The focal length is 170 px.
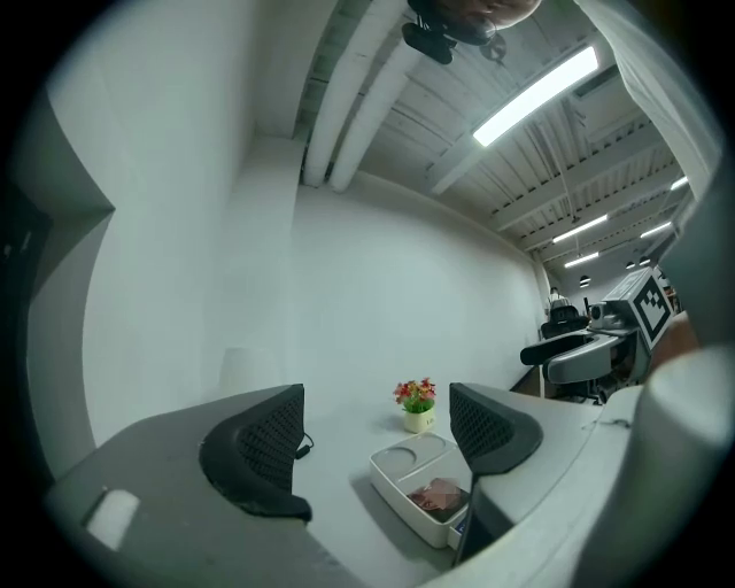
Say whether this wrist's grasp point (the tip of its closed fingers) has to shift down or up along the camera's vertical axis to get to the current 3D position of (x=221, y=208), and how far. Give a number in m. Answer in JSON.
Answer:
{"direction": "up", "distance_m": 0.508}

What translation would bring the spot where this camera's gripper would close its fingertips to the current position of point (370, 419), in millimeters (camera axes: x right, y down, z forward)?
(-7, 514, 580)

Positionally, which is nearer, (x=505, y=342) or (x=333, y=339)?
(x=333, y=339)

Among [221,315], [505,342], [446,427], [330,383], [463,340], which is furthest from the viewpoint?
[505,342]

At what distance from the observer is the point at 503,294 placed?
7.486 ft

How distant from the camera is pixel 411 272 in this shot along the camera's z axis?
1.51 metres

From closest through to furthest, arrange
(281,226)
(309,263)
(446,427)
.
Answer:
(446,427), (281,226), (309,263)

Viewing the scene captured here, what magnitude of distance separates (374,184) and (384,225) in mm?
525

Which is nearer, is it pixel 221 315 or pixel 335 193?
pixel 221 315

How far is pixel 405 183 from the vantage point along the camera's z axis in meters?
1.70

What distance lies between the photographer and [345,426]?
63.2cm

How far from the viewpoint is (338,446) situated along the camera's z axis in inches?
19.16

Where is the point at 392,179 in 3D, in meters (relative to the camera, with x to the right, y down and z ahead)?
(0.229, -1.214, 1.609)

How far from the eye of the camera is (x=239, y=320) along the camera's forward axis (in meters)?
0.68

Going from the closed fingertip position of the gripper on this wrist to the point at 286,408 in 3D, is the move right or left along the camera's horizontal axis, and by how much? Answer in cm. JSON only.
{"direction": "left", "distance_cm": 4.7}

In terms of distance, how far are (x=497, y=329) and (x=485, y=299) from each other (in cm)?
46.6

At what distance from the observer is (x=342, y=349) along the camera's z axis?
1083 millimetres

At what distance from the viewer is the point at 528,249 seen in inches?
130.72

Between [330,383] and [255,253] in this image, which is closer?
[255,253]

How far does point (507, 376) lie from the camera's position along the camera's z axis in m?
1.90

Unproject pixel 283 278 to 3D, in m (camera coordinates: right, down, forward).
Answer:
(-0.441, -0.086, 0.820)

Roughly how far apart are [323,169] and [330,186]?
0.19m

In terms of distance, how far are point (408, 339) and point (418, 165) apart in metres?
1.96

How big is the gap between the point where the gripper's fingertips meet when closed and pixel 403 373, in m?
1.27

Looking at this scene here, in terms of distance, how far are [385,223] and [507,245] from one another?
117.06 inches

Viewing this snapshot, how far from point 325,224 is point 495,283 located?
2.43 meters

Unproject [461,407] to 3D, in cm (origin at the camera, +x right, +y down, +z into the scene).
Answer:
(4.5, 5.6, 7.2)
